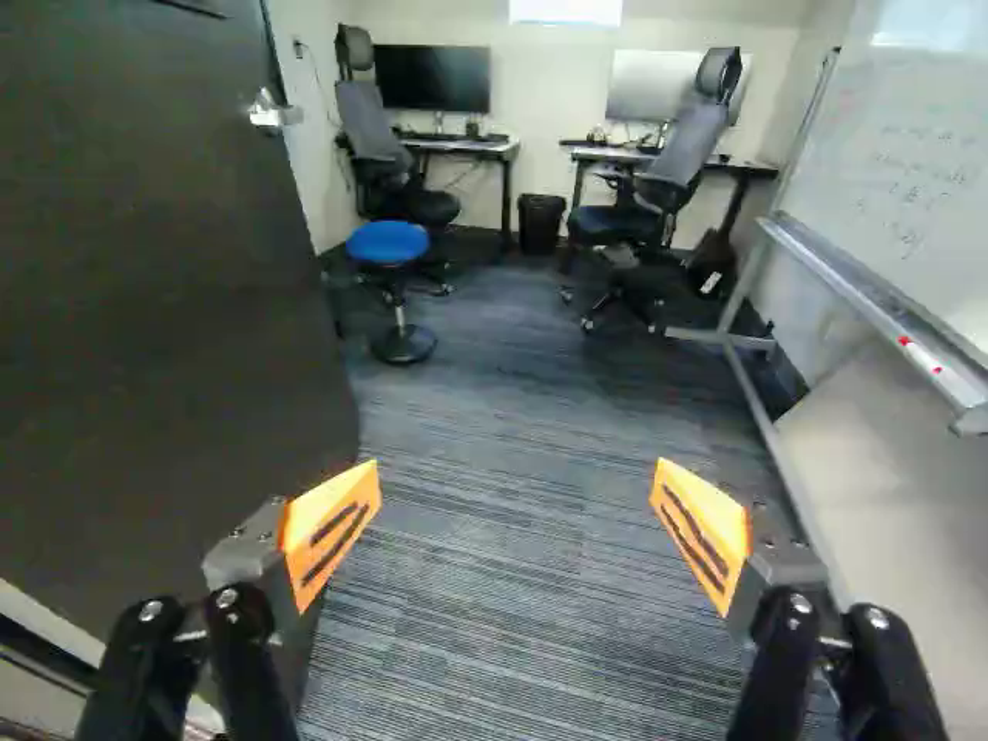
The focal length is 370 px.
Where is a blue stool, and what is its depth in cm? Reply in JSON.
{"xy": [382, 247], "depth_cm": 141.6}
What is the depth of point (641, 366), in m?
1.81
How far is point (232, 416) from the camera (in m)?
0.62
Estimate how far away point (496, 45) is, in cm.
246.8
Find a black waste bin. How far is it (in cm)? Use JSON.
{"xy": [541, 212], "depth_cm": 286.2}
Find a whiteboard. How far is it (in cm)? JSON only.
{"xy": [889, 170], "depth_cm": 91.8}
